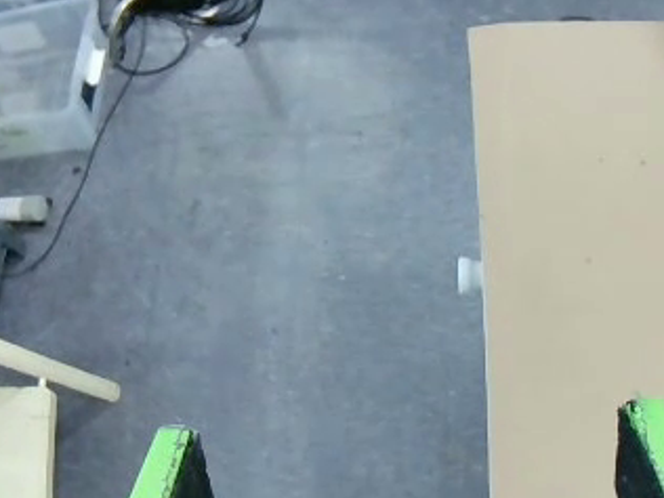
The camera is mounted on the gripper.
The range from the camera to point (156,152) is 1706 millimeters.
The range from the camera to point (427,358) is 1409 millimeters.
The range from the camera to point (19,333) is 1554 millimeters.
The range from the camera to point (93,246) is 1619 millimeters.
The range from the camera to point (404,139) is 1620 millimeters.
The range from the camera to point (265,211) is 1595 millimeters.
